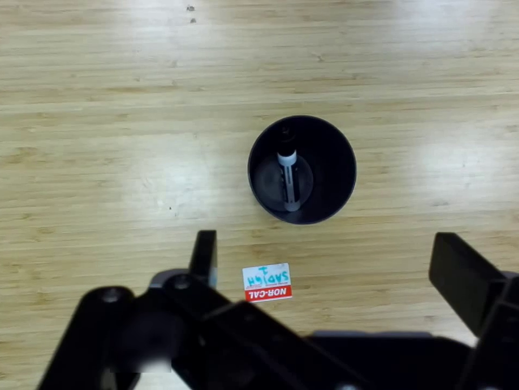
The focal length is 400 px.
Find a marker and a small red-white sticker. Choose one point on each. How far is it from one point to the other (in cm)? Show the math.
Marker: pixel (287, 156), depth ≈ 34.7 cm
Small red-white sticker: pixel (265, 278), depth ≈ 43.9 cm
Difference across the image ≈ 12.7 cm
Depth difference = 43.9 - 34.7 = 9.2 cm
Total distance = √(difference across the image² + depth difference²) = √(12.7² + 9.2²) = 15.7 cm
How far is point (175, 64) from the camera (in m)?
0.438
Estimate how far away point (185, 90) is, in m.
0.438
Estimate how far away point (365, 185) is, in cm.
44.7
